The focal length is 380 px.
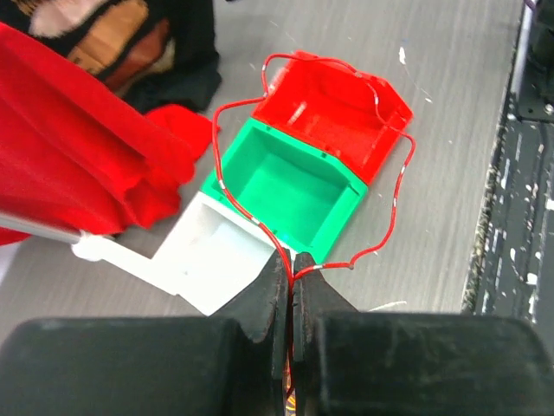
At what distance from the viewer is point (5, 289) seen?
2.124 feet

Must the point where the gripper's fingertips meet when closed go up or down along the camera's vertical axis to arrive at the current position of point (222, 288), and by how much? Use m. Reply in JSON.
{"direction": "down", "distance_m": 0.094}

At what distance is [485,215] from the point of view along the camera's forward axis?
457 mm

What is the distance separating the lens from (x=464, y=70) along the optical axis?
0.526 m

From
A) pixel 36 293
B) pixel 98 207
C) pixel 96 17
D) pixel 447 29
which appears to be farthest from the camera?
pixel 36 293

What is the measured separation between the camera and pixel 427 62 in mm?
547

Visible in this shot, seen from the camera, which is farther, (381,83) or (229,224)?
(229,224)

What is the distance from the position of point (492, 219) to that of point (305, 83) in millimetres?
321

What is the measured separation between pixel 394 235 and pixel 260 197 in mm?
200

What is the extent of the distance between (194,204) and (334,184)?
0.630 feet

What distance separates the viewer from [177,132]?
0.619 m

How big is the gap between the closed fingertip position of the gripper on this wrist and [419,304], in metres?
0.357

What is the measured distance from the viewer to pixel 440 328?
3.3cm

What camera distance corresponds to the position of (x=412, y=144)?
0.512 m

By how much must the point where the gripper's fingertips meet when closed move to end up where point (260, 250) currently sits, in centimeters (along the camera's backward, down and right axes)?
(-38.0, 4.2, -2.7)

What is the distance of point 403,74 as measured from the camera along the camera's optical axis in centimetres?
55.3

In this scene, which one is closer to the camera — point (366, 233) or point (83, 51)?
point (366, 233)

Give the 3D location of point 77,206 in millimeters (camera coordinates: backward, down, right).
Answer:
(-490, -2, -255)

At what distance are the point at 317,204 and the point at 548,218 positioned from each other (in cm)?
28.6

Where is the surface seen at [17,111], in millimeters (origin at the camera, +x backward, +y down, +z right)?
(-314, -79, -211)

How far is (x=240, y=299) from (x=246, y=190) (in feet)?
1.570

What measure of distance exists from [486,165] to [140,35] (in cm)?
51.9

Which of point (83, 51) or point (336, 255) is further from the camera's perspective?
point (83, 51)

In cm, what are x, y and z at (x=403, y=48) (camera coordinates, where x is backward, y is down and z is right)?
(-56.7, -24.5, 19.6)

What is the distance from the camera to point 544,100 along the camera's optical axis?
469mm

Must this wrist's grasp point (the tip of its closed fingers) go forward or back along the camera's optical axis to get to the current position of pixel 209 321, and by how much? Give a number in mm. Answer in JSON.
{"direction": "back", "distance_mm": 114}

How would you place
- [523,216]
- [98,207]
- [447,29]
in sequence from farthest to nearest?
[447,29], [98,207], [523,216]
